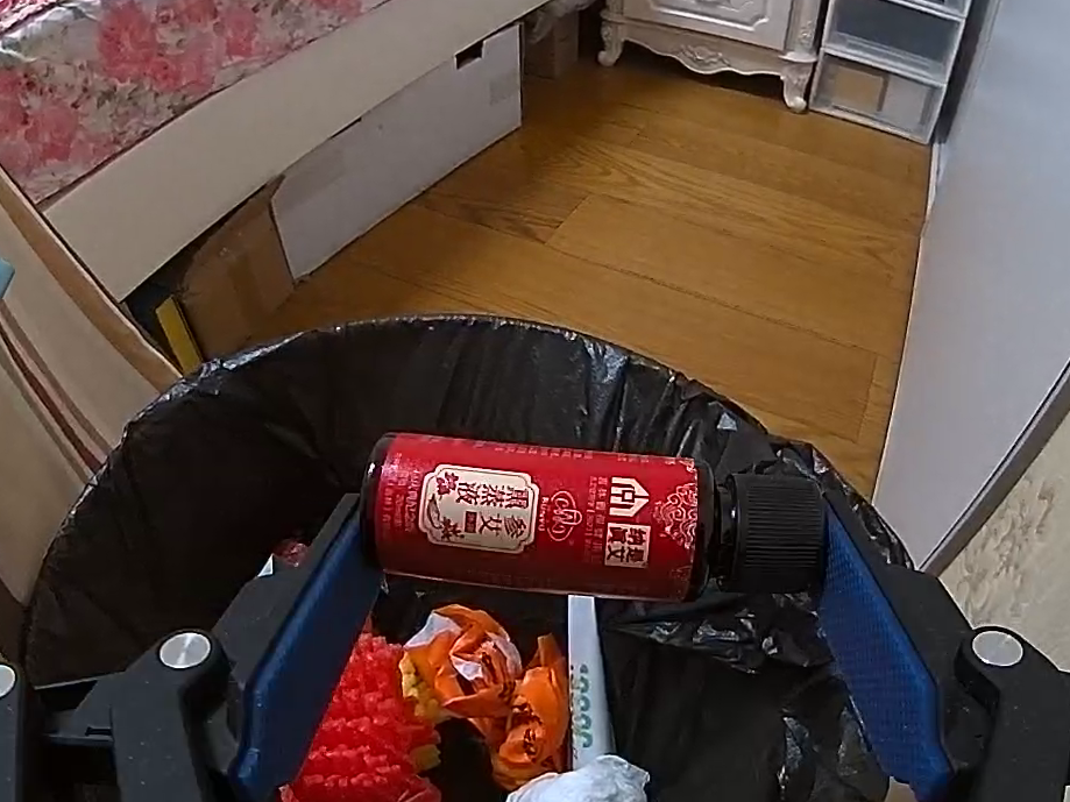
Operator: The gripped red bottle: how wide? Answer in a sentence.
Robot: The estimated width of the gripped red bottle is 22 millimetres.
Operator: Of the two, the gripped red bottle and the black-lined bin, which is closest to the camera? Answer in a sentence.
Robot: Between the gripped red bottle and the black-lined bin, the one that comes first in depth is the gripped red bottle.
